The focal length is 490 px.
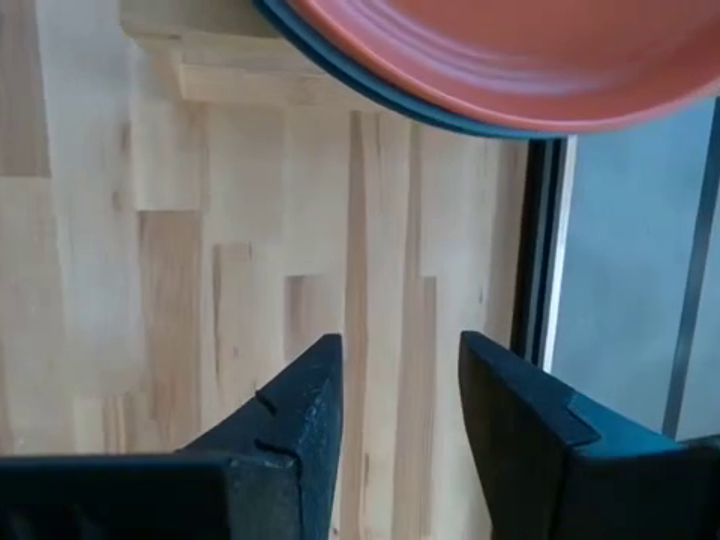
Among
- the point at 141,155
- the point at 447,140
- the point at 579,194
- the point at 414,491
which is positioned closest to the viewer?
the point at 141,155

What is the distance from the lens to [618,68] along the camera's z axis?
0.434ft

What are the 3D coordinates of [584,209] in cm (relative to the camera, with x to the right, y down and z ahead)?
(66.9, -18.1, 144.9)

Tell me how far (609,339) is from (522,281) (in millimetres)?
1395

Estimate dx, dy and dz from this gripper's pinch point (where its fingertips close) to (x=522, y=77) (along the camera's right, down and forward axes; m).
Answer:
(0.032, -0.069, 0.017)

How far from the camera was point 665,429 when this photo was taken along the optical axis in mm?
1754

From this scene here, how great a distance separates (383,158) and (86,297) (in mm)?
210

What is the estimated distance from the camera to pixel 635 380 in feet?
5.435

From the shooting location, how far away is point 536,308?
0.384 metres

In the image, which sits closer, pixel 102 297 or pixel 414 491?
pixel 102 297

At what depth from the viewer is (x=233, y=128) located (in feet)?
0.990

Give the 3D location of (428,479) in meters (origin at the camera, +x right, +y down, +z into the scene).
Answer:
(0.057, 0.173, 0.401)

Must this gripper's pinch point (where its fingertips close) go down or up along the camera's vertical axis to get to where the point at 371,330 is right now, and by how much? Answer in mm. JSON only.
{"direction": "down", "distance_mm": 26}

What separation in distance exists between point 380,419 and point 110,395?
191 millimetres

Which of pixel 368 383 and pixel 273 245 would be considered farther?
pixel 368 383

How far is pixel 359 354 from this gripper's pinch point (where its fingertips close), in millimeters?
254

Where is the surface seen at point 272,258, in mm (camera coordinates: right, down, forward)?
(-59, -8, 325)

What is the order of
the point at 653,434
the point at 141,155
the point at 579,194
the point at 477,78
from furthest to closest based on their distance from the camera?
the point at 579,194 → the point at 141,155 → the point at 477,78 → the point at 653,434

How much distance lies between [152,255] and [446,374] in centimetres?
23.3

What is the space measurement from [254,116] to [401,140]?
0.329 feet

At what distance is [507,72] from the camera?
12.5 cm

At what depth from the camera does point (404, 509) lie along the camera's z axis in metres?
0.400

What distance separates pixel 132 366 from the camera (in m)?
0.311

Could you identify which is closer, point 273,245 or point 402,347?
point 273,245

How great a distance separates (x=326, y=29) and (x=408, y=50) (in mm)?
21

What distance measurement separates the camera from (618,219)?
1498 mm

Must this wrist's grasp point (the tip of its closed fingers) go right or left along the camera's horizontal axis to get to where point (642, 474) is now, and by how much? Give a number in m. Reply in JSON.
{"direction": "right", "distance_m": 0.018}
